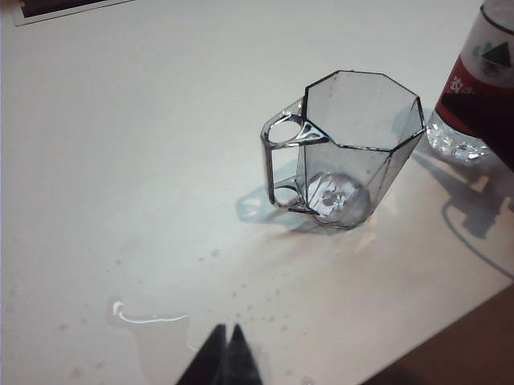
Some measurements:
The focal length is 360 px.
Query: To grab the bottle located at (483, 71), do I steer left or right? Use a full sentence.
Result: To grasp the bottle located at (483, 71), the jaws have to slide right.
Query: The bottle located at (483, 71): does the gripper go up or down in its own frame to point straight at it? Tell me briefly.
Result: Move the gripper up.
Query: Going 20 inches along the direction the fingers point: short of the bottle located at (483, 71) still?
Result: nope
